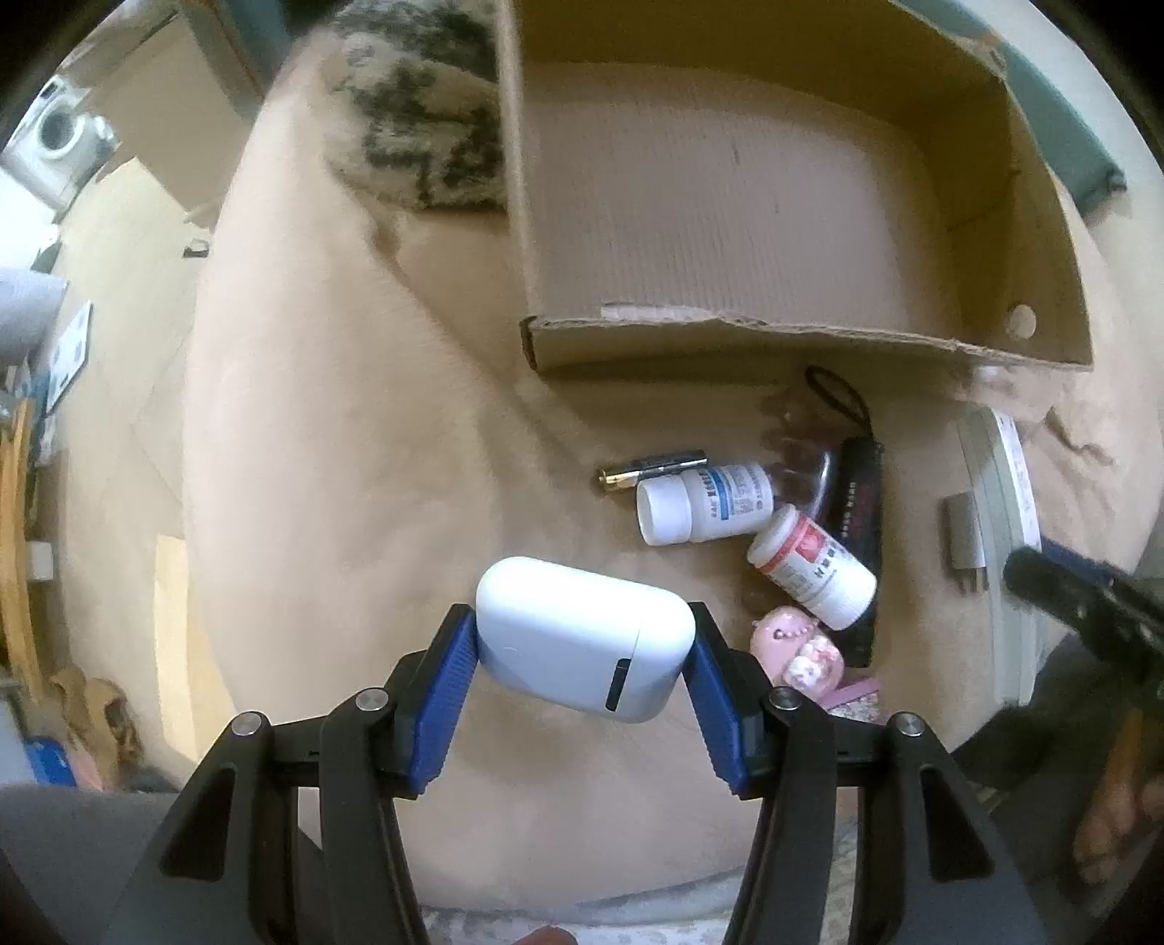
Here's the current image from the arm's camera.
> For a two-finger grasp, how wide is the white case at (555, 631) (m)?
0.049 metres.
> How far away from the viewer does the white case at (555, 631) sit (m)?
0.097 metres.
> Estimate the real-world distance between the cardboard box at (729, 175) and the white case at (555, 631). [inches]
8.5 inches.
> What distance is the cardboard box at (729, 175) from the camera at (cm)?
17.0 centimetres.
